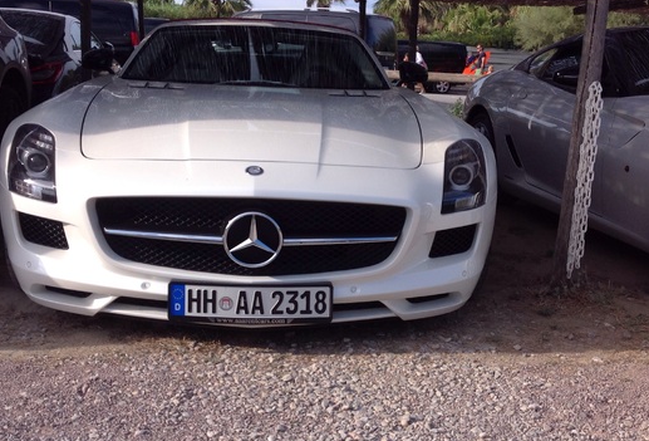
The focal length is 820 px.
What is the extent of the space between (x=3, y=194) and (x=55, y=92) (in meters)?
4.56

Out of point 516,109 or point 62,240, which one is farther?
point 516,109

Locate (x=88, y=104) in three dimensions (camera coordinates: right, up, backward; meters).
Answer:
(-1.14, 0.56, -3.94)

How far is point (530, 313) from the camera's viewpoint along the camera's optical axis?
4088 millimetres

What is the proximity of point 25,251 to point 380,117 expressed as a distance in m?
1.77

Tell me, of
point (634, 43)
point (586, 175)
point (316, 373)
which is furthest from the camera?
point (634, 43)

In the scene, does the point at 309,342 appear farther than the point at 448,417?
Yes

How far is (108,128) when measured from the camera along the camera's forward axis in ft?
11.9

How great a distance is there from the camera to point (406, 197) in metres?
3.37

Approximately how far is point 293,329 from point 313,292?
1.31 feet

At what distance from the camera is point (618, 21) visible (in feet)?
98.5

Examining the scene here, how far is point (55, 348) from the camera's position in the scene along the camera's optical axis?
132 inches

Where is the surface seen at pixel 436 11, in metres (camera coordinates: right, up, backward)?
(7.35, 13.71, -54.21)

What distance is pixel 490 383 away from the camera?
321 cm

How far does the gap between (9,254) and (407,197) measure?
1.72 metres

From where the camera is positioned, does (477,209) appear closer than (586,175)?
Yes

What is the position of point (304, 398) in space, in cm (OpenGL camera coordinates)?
(-7, -65, -300)

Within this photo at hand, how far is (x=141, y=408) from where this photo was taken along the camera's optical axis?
2871 mm

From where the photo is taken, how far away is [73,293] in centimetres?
341

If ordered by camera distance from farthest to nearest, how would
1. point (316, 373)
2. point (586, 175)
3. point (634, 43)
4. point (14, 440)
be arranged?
point (634, 43) → point (586, 175) → point (316, 373) → point (14, 440)

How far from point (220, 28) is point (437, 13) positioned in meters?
51.7

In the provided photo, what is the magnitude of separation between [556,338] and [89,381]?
2055 mm

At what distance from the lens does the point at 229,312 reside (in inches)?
128
